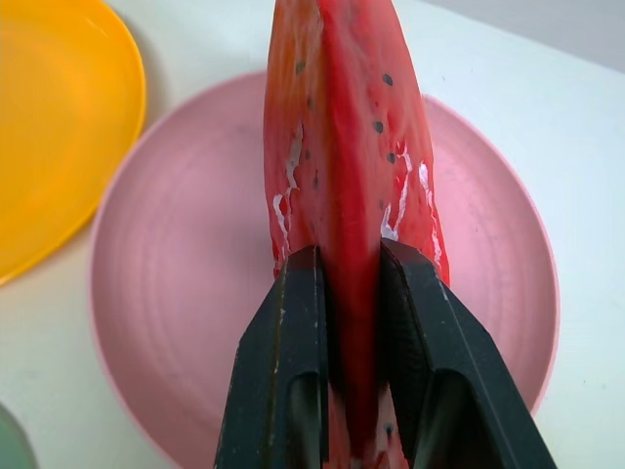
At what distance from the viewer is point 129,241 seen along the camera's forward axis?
16.3 cm

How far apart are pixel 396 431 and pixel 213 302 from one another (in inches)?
4.21

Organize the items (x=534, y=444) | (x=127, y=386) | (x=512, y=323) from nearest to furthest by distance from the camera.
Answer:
1. (x=534, y=444)
2. (x=127, y=386)
3. (x=512, y=323)

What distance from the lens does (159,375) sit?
148 mm

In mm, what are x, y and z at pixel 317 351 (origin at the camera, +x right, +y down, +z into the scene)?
(2, 19, 61)

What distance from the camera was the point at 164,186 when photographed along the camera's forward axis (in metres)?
0.177

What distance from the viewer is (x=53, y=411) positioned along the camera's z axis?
147 millimetres

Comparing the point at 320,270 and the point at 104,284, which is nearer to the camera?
the point at 320,270

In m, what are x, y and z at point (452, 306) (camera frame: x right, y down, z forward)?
(0.025, 0.013, 0.066)

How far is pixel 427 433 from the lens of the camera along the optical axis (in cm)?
6.3

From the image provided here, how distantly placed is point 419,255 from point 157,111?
180mm

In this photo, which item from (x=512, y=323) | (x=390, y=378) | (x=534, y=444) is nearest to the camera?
(x=534, y=444)

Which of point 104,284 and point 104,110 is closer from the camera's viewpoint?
point 104,284

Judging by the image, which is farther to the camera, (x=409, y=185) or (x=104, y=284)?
(x=104, y=284)

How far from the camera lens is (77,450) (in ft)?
0.469

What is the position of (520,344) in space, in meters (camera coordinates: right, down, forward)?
(0.093, 0.049, 0.167)

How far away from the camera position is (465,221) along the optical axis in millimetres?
195

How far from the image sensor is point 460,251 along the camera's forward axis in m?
0.191

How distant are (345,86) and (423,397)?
0.188ft

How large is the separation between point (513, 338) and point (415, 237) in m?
0.105

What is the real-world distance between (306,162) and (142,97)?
14.6 centimetres

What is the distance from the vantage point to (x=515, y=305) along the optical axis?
0.573 feet
